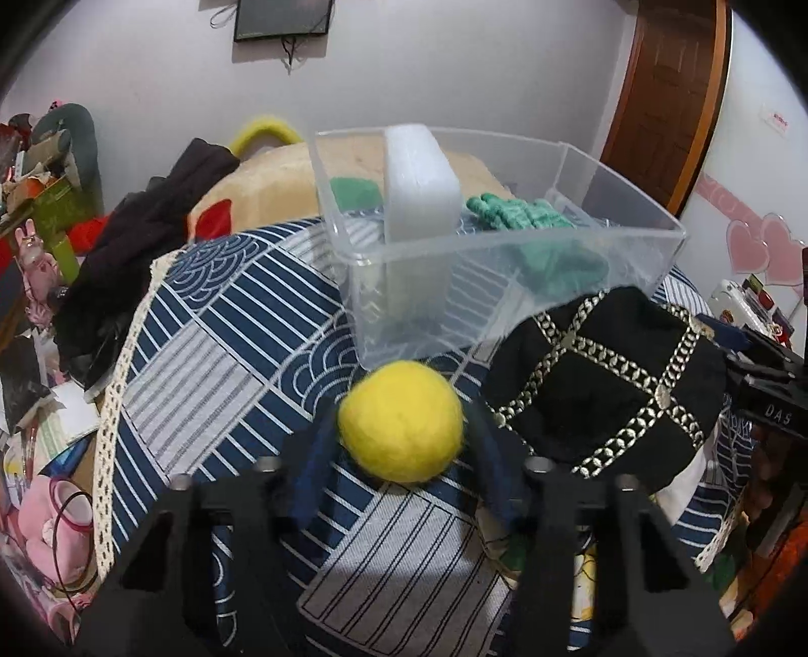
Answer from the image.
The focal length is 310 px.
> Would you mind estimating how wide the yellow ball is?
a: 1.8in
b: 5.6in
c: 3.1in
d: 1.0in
a
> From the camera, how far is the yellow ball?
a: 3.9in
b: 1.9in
a
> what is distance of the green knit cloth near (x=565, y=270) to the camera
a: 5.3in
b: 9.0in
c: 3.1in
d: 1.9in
a
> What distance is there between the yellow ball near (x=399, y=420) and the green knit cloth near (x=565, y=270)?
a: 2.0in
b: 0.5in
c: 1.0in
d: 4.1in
d
